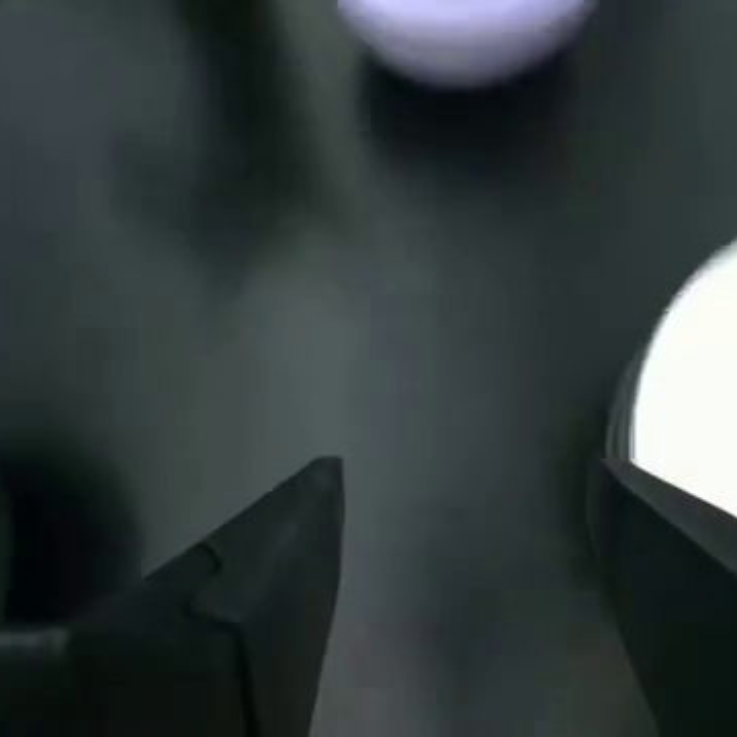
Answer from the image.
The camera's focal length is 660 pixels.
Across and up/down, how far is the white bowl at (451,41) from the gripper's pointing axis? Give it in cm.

0.8 to the right, then 9.5 up

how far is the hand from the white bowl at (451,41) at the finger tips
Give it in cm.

25.2

